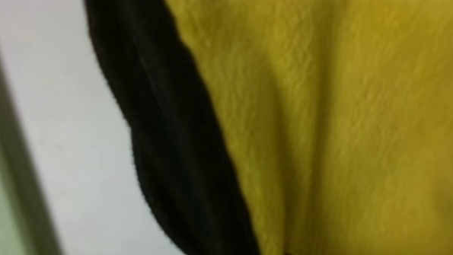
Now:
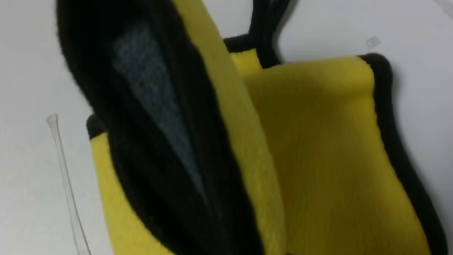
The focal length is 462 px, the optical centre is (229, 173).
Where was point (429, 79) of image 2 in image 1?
out of view
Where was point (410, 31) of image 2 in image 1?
out of view
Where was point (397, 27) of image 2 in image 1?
out of view
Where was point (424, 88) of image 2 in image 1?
out of view
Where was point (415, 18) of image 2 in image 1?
out of view
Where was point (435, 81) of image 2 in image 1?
out of view
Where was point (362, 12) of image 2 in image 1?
out of view
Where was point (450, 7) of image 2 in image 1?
out of view
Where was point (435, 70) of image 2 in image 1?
out of view
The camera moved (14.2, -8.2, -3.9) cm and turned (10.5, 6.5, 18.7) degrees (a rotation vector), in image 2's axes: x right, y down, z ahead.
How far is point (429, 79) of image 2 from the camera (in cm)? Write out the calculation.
Same point in image 1: out of view, so can't triangulate
Estimated depth ≈ 26.2 cm
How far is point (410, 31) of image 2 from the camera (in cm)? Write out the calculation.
Same point in image 1: out of view, so can't triangulate
Estimated depth ≈ 27.0 cm
